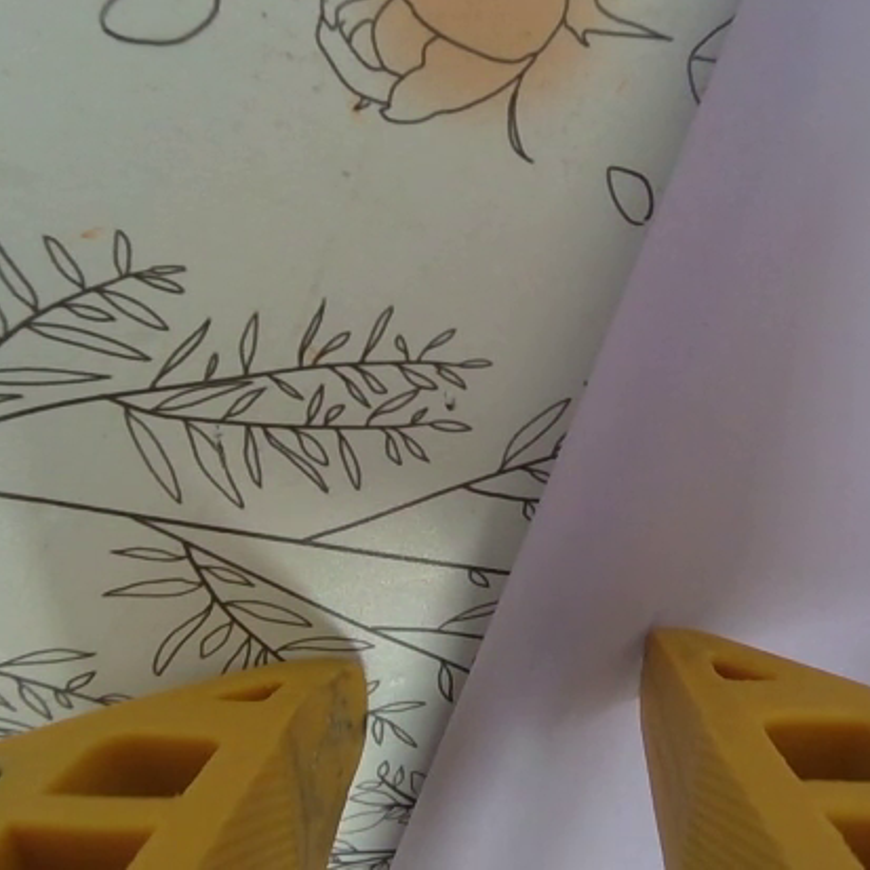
I need to point straight at the paper at (862, 443). How much left/right, how much up/down? I need it in centimeters.
Answer:
right: 4.1 cm, up: 2.5 cm
Approach-axis distance from fingertips to the paper at (862, 443), please. I need it in centimeters.
Answer:
about 0.8 cm
